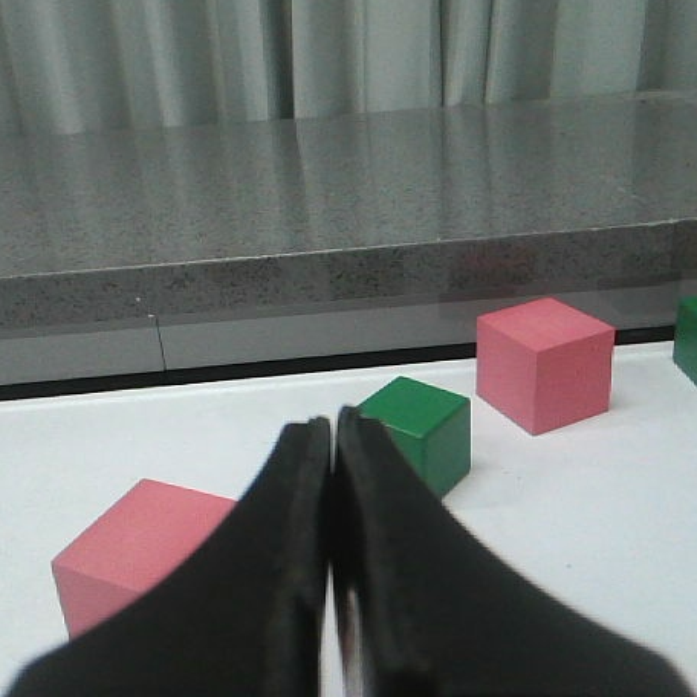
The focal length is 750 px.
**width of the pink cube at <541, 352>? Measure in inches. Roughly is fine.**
3 in.

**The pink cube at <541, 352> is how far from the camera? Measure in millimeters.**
443 mm.

